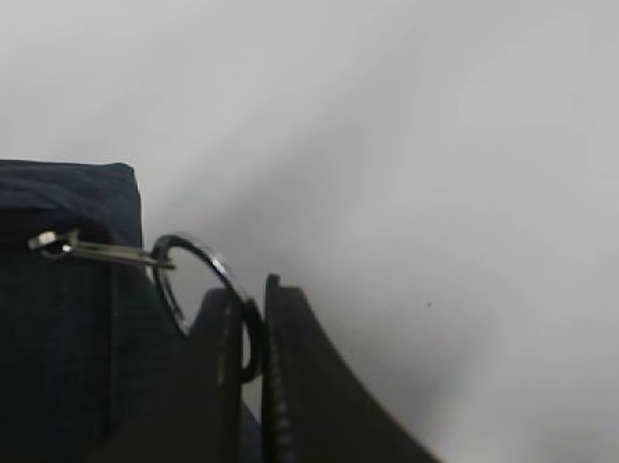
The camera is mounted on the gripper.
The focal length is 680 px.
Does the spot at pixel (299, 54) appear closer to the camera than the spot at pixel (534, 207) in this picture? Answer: no
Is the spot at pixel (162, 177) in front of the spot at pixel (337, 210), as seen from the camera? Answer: no
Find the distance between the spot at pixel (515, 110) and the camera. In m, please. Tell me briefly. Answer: Roughly 0.378m from the viewpoint.
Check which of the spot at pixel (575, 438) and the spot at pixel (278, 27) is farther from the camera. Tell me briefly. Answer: Farther: the spot at pixel (278, 27)
